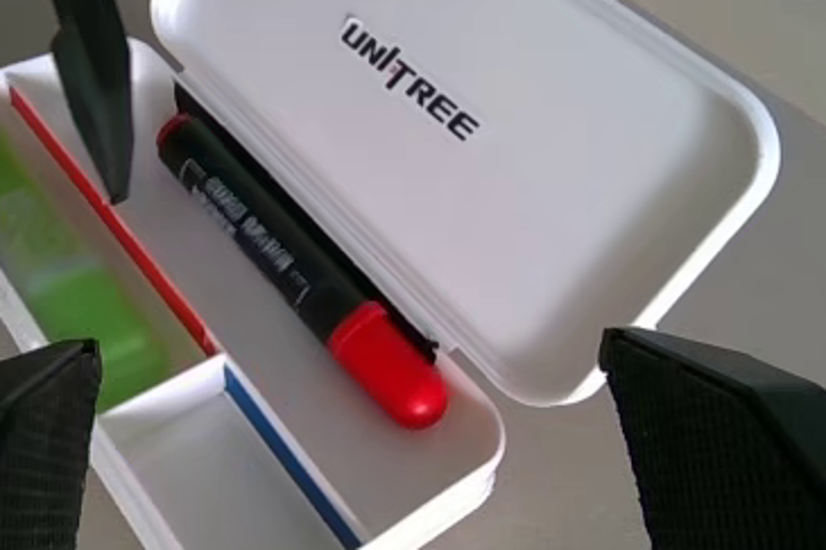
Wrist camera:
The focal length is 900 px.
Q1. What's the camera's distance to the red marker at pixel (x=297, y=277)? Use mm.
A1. 301 mm.

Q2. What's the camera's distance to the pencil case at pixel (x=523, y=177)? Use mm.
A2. 244 mm.

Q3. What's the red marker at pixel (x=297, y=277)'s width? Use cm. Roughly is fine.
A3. 2 cm.

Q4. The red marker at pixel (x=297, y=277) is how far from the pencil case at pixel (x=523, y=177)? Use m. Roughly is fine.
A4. 0.09 m.

